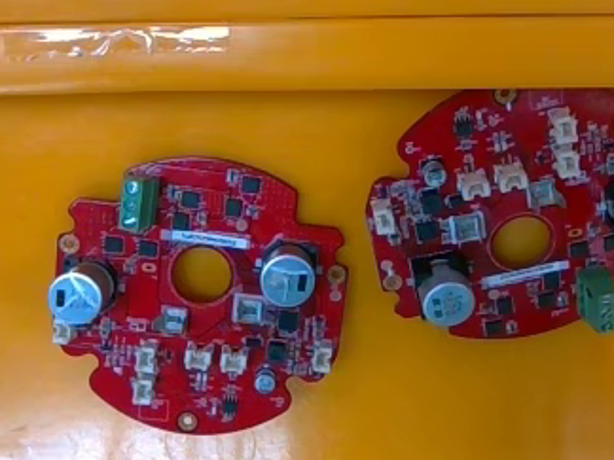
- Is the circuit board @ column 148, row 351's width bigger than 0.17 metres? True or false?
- false
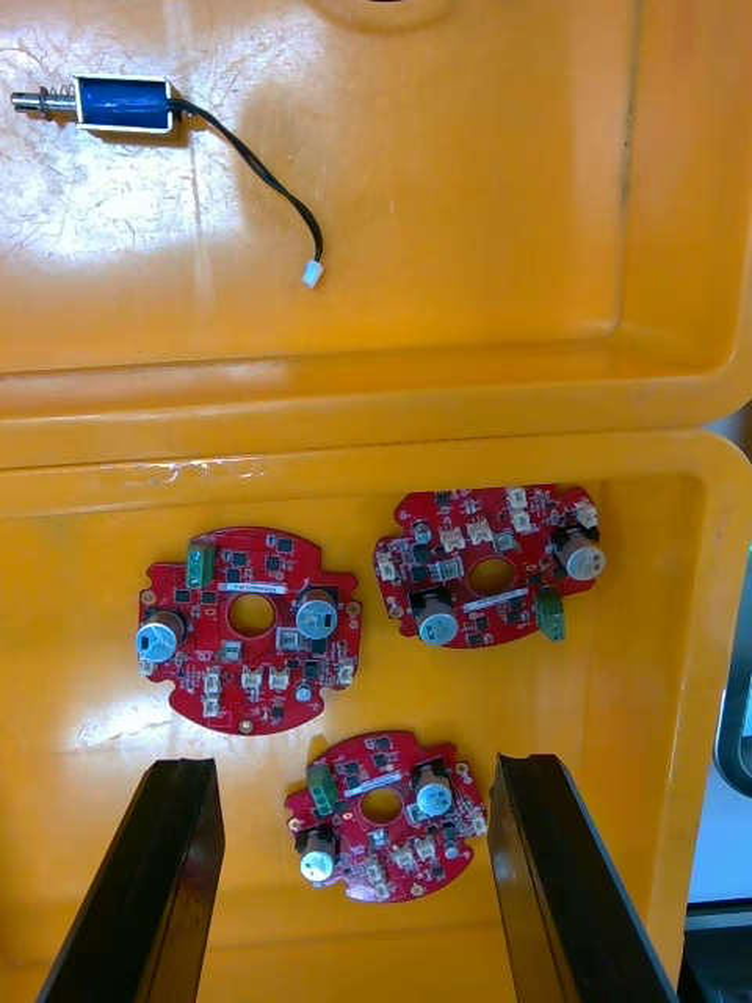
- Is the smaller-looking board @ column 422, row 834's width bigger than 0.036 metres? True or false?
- true
